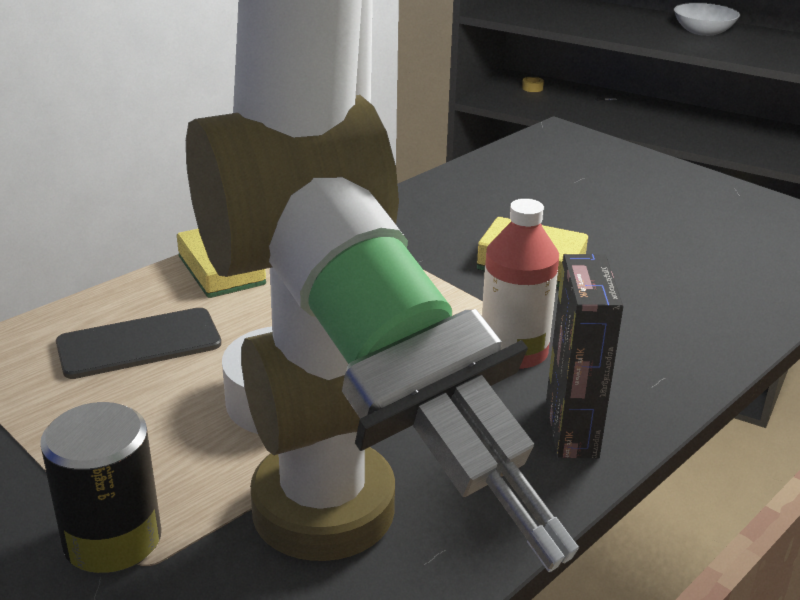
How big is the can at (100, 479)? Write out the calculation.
Actual size ≈ 12.6 cm
Edge pixels: (88, 403), (116, 571)
Size in pixels = √((116 - 88)² + (571 - 403)²) = 170 px
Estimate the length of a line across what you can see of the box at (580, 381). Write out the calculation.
Actual size ≈ 17.6 cm
Edge pixels: (572, 457), (596, 254)
Size in pixels = √((596 - 572)² + (457 - 254)²) = 204 px
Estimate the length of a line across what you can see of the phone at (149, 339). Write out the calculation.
Actual size ≈ 15.1 cm
Edge pixels: (60, 357), (215, 326)
Size in pixels = √((215 - 60)² + (357 - 326)²) = 158 px
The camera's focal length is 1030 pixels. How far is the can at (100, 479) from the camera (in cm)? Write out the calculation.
Distance from the camera = focal length × actual size / size in pixels = 1030 × 12.6 / 170 = 76.3 cm
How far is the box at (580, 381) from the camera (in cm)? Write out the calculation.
Distance from the camera = focal length × actual size / size in pixels = 1030 × 17.6 / 204 = 88.9 cm
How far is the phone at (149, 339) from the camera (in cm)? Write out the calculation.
Distance from the camera = focal length × actual size / size in pixels = 1030 × 15.1 / 158 = 98.4 cm
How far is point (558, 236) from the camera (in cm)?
116.2
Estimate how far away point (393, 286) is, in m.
0.502
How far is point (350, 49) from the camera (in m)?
0.546
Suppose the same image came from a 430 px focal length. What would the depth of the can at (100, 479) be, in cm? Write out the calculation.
Distance from the camera = focal length × actual size / size in pixels = 430 × 12.6 / 170 = 31.9 cm
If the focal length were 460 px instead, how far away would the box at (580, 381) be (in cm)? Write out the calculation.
Distance from the camera = focal length × actual size / size in pixels = 460 × 17.6 / 204 = 39.7 cm
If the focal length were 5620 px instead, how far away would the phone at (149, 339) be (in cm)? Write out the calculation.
Distance from the camera = focal length × actual size / size in pixels = 5620 × 15.1 / 158 = 537.1 cm
